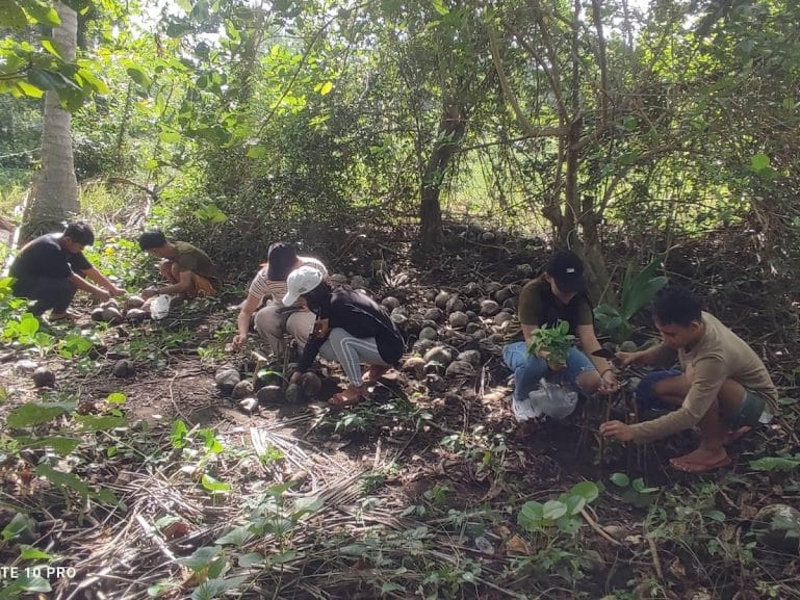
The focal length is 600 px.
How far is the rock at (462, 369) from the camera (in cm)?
390.6
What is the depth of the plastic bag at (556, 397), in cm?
315.8
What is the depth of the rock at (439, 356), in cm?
402.7
